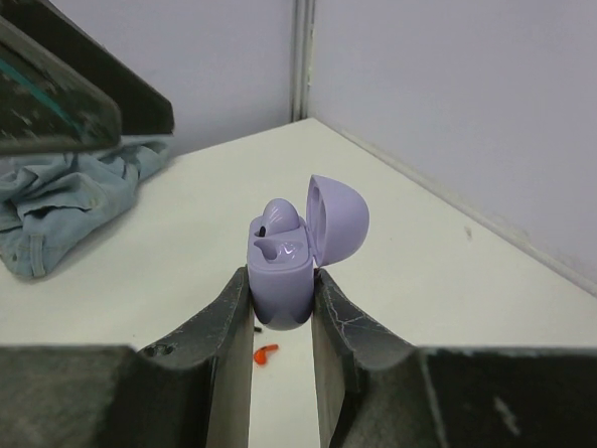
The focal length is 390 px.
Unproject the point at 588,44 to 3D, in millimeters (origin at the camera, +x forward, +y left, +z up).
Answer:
(444, -322, 199)

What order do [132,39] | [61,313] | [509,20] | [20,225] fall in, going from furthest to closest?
[132,39]
[20,225]
[509,20]
[61,313]

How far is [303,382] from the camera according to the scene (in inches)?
16.31

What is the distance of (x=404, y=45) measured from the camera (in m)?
0.641

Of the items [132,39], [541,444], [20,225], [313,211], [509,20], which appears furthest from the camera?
[132,39]

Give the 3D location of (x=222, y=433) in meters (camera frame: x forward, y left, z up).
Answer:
(0.070, 0.014, -0.038)

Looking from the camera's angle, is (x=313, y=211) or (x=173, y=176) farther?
(x=173, y=176)

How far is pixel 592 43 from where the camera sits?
0.440m

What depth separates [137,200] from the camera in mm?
638

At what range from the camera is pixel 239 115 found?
0.842 meters

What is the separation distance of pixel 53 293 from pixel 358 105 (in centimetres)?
60.9

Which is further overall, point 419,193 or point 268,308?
point 419,193

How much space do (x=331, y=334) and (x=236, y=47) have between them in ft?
2.521

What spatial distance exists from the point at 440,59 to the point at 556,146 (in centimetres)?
20.9

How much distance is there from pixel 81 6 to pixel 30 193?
0.941ft

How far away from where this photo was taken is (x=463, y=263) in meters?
0.560

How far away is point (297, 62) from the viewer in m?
0.837

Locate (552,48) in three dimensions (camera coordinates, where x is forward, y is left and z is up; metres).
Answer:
(0.473, -0.301, 0.208)

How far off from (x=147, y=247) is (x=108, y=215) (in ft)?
0.259

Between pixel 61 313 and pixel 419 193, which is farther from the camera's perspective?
pixel 419 193

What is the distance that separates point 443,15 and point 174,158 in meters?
0.508

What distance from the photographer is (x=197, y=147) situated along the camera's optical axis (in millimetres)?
826

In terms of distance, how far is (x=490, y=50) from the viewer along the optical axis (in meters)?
0.532
